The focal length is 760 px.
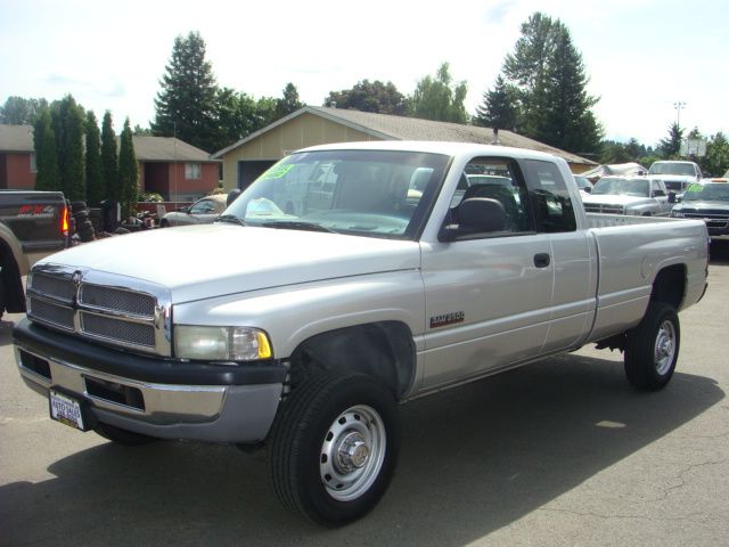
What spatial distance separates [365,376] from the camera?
388 cm

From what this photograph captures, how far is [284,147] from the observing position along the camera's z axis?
3284 cm

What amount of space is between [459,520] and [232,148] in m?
31.8

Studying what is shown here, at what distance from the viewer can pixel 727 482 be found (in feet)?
15.3

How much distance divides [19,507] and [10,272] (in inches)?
178

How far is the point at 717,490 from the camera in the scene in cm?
453

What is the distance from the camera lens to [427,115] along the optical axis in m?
77.5

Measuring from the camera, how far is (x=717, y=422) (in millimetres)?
5836

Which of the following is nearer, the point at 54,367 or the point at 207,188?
the point at 54,367

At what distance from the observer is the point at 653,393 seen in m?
6.60

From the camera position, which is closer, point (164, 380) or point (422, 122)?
point (164, 380)

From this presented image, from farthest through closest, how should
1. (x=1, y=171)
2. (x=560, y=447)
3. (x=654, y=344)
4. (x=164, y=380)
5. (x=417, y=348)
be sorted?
(x=1, y=171)
(x=654, y=344)
(x=560, y=447)
(x=417, y=348)
(x=164, y=380)

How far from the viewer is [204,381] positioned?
3383mm

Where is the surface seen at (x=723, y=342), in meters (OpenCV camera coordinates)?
(4.15, 0.79, 8.80)

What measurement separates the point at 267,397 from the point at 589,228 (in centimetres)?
320

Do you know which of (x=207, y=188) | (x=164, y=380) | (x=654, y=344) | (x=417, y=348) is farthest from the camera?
(x=207, y=188)

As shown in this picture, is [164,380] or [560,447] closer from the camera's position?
[164,380]

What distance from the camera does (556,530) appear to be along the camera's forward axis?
3.96m

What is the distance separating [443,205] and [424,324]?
0.74 m

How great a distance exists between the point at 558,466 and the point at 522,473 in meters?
0.28

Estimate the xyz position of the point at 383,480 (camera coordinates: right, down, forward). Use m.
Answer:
(0.10, 1.11, 4.08)

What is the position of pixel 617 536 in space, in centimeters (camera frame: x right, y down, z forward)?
(130, 134, 391)

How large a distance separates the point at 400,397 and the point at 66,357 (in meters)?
1.80
